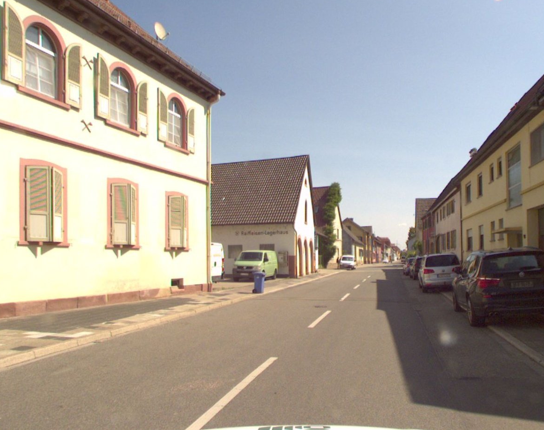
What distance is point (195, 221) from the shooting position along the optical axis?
18.2 metres

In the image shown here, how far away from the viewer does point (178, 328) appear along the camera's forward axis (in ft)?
32.4

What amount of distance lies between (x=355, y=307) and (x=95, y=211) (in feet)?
27.0

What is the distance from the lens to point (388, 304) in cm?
1451

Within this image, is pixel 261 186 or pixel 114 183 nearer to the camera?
pixel 114 183

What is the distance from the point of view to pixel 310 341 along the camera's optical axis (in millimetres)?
8056

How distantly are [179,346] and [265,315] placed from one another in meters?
4.46

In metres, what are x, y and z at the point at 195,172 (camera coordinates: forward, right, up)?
(18.36, -3.05, 1.62)

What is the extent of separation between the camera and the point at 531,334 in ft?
26.6

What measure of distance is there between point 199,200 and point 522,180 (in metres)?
13.3

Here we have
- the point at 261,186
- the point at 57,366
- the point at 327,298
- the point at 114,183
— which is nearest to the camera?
the point at 57,366

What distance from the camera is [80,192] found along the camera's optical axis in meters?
12.9

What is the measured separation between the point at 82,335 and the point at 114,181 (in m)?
6.78

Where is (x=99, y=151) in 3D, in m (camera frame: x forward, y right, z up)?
(13.64, -5.05, 1.79)

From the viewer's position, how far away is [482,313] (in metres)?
9.06

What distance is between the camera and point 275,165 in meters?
39.0

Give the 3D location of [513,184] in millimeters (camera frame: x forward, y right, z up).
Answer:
(20416, 10998, 1314)

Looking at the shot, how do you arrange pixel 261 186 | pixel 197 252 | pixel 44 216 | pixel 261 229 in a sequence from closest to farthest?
pixel 44 216
pixel 197 252
pixel 261 229
pixel 261 186

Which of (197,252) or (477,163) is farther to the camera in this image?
(477,163)

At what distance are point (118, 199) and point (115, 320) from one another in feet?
16.2

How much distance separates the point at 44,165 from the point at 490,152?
65.4ft

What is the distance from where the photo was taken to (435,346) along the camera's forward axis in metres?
7.56

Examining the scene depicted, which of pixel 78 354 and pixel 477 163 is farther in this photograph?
pixel 477 163
